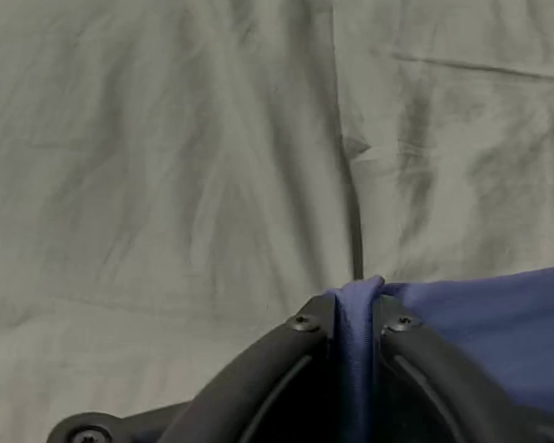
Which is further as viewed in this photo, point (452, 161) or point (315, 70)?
point (315, 70)

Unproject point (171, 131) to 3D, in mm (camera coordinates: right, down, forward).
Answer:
(-44, -35, 139)

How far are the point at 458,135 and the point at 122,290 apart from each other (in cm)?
14.3

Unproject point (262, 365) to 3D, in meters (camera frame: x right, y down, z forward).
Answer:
(-0.004, 0.033, 0.079)

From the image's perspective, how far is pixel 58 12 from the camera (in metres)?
0.188

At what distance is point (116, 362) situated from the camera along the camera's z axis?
10.6cm

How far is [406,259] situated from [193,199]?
0.077 meters

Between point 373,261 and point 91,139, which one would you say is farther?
point 91,139

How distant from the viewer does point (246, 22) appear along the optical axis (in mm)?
165

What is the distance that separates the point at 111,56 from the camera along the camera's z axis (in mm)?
162

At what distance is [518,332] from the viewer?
0.102 m

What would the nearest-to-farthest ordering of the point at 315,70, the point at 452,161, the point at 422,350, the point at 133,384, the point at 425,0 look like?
the point at 422,350, the point at 133,384, the point at 452,161, the point at 315,70, the point at 425,0

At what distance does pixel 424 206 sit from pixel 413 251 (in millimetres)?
18

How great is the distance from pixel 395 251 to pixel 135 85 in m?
0.133

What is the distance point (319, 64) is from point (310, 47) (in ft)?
0.042

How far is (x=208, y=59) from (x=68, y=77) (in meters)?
0.079

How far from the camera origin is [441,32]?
0.159m

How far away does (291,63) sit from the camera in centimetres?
15.1

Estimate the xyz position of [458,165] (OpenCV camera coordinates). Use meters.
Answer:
(0.072, -0.021, 0.127)

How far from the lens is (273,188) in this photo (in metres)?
0.126

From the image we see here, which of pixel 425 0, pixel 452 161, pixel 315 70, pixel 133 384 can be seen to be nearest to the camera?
pixel 133 384

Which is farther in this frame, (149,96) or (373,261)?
(149,96)

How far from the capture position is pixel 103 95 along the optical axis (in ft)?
0.494
